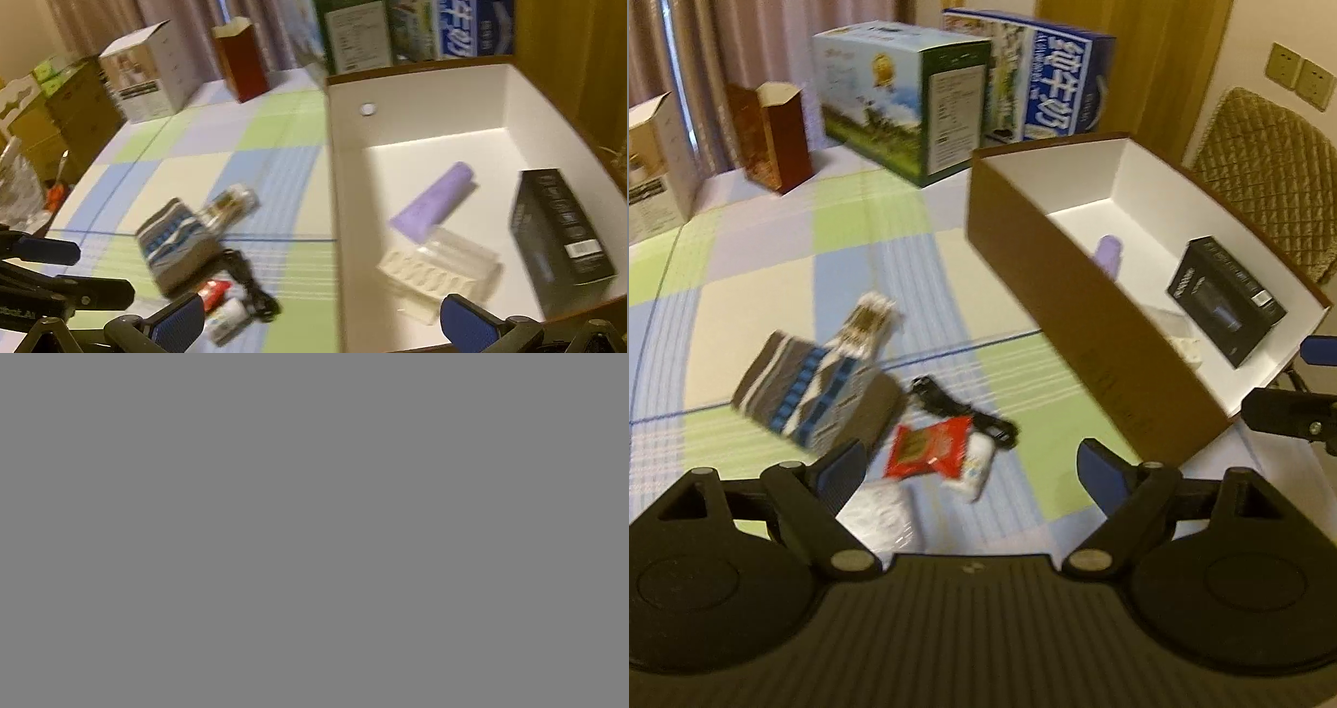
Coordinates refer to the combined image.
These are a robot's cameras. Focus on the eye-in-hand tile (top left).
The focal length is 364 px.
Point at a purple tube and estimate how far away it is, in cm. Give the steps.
Pixel: (435, 204)
Edge pixels: (424, 191), (449, 215)
Size in pixels = √((449 - 424)² + (215 - 191)²) = 35 px
Actual size ≈ 3.8 cm
Depth = focal length × actual size / size in pixels = 364 × 3.8 / 35 = 39.5 cm
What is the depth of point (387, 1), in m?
0.48
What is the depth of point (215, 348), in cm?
33.3
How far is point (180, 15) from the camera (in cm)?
139.5
